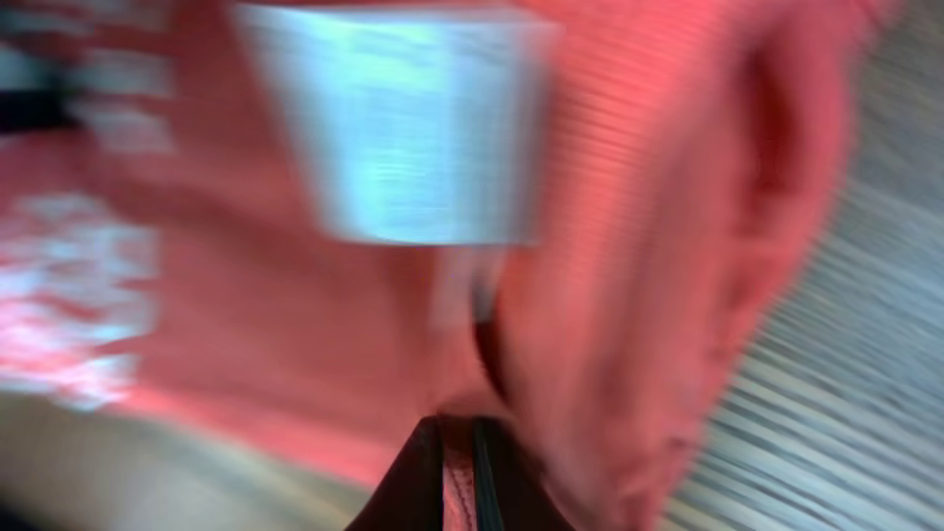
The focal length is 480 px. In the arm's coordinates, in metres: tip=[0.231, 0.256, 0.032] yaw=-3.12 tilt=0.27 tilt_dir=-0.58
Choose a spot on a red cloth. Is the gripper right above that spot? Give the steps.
Red cloth: pixel (300, 362)
Where the gripper would land: (497, 359)
Error right in the picture ≈ -0.056 m
Error up in the picture ≈ -0.005 m
Picture right, in the arm's axes = (cos(yaw), sin(yaw)) = (cos(-3.12), sin(-3.12)) = (-1.000, -0.022)
Picture up, in the arm's axes = (-sin(yaw), cos(yaw)) = (0.022, -1.000)
Move = error right * picture right + error up * picture up = -0.056 * (-1.000, -0.022) + (-0.005) * (0.022, -1.000) = (0.056, 0.006) m
Goal = tip + move = (0.231, 0.256) + (0.056, 0.006) = (0.287, 0.262) m
Distance to move = sqrt(0.056^2 + 0.006^2) = 0.056 m
Lined up (within 0.02 m)? 0.056 >= 0.02, so no
